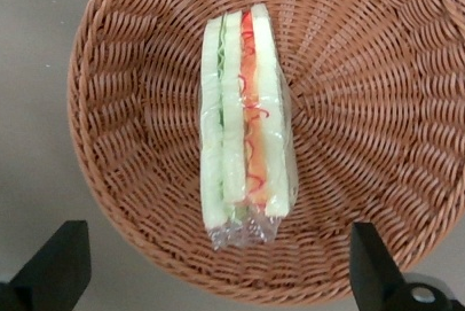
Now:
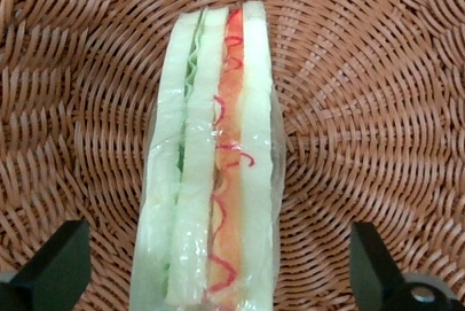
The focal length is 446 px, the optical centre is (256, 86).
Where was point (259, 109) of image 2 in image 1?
[268, 79]
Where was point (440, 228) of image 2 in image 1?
[421, 151]
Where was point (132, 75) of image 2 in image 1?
[179, 67]
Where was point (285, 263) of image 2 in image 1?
[309, 191]
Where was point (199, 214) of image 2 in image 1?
[237, 148]
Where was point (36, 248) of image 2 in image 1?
[131, 196]
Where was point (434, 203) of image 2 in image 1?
[415, 134]
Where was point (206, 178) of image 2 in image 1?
[239, 128]
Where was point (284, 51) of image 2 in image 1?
[286, 36]
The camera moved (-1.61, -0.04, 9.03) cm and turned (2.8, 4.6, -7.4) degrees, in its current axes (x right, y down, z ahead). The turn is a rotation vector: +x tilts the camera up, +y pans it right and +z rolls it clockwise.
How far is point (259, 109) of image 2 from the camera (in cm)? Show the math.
In image 1: (268, 79)
Lens distortion: small
Corrected for the turn = (268, 79) rotated by (-2.8, -4.6, 7.4) degrees = (232, 100)
Disparity in x = 232 - 259 = -27 px
Pixels from centre = 232 - 256 = -24 px
Depth = (focal length * move right - pixels from centre * move ahead) / disparity = (446 * (-1.61) - (-24) * 9.03) / (-27) = (-718.06 - (-216.72)) / (-27) = -501.34 / (-27) = 18.6 cm
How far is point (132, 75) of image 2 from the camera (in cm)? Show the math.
In image 1: (179, 67)
Lens distortion: small
Corrected for the turn = (179, 67) rotated by (-2.8, -4.6, 7.4) degrees = (144, 76)
Disparity in x = 144 - 132 = 12 px
Pixels from centre = 144 - 256 = -112 px
Depth = (focal length * move right - pixels from centre * move ahead) / disparity = (446 * (-1.61) - (-112) * 9.03) / 12 = (-718.06 - (-1011.36)) / 12 = 293.3 / 12 = 24.4 cm
